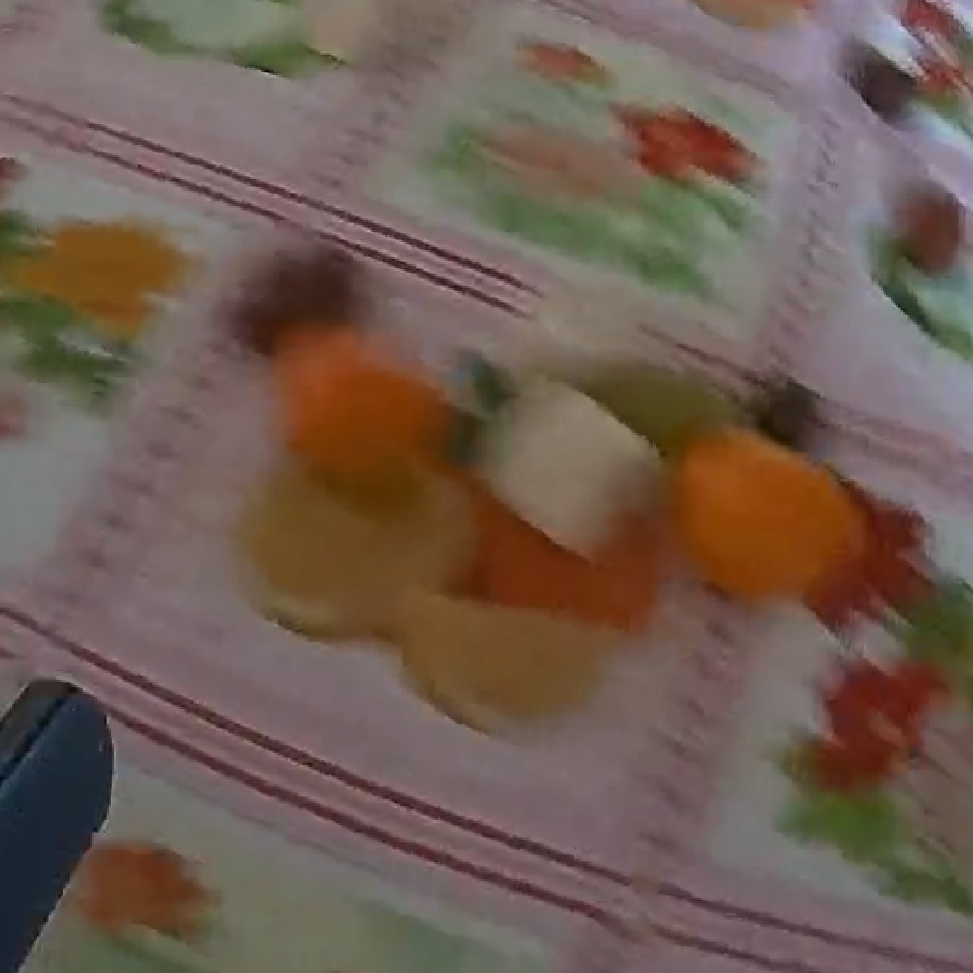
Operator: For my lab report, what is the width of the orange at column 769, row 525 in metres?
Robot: 0.038 m
